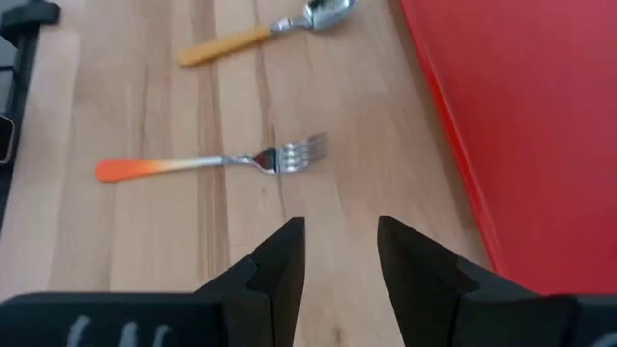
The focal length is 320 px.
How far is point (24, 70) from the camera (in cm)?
31.4
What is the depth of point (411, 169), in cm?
26.4
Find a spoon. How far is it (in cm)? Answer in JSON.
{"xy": [320, 15], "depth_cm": 31.0}
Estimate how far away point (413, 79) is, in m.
0.29
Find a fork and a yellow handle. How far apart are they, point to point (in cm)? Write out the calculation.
Fork: at (287, 158), depth ≈ 27.0 cm
Yellow handle: at (204, 52), depth ≈ 30.6 cm
Gap across the image ≈ 13.4 cm
Depth gap = 30.6 - 27.0 = 3.6 cm
Straight-line distance = √(gap across the image² + depth gap²) = √(13.4² + 3.6²) = 13.9 cm
